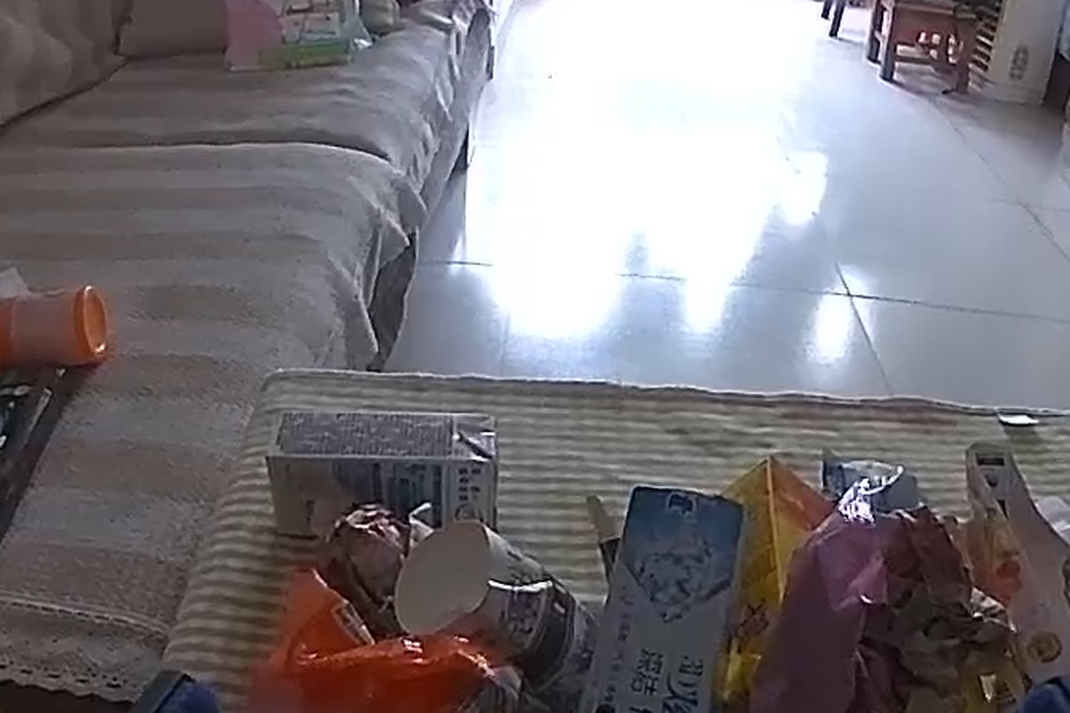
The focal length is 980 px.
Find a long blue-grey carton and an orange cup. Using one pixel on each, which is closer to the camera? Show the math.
Long blue-grey carton: pixel (649, 678), depth ≈ 35.4 cm
Orange cup: pixel (39, 324), depth ≈ 62.6 cm
Comparison: 35.4 < 62.6
Closer: long blue-grey carton
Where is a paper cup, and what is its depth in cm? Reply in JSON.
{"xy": [469, 587], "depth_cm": 36.8}
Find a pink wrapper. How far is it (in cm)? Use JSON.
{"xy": [839, 709], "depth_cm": 34.1}
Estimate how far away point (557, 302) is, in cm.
160.7
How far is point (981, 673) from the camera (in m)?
0.381
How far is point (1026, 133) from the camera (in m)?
2.746
